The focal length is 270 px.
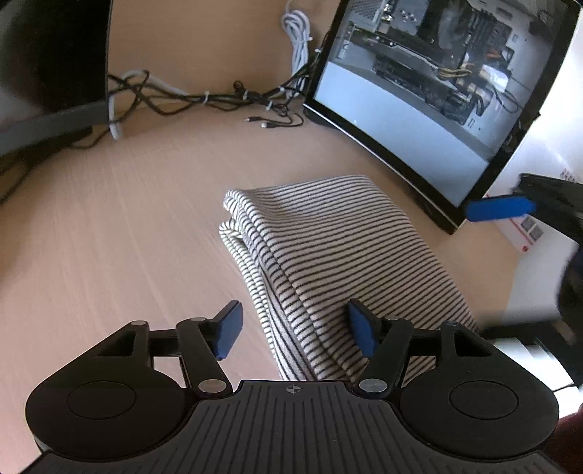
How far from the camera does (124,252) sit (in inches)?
7.57

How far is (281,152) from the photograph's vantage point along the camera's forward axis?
1.172 feet

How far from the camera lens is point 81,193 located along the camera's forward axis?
8.38 inches

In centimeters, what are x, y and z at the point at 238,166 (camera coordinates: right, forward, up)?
(-6.3, 31.0, 8.8)

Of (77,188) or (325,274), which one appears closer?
(325,274)

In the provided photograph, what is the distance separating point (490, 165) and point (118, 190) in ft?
1.396

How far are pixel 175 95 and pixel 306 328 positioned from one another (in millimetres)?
381

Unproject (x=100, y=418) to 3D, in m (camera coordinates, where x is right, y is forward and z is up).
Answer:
(-0.043, 0.040, -0.040)

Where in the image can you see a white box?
[539, 233]

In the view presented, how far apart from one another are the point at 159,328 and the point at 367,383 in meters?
0.154

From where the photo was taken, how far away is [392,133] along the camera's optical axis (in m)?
0.365

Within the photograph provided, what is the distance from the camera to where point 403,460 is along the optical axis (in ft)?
0.115

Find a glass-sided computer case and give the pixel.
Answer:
(430,80)

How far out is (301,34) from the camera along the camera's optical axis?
1.243ft

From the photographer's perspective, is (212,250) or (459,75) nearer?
(212,250)

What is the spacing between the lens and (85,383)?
4.8 cm

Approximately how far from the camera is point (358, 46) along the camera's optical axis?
34.3 cm

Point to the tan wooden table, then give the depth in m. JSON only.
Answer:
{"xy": [109, 237], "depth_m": 0.196}

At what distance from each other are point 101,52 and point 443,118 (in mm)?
379

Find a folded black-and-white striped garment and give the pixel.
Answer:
(339, 255)

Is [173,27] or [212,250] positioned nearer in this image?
[212,250]
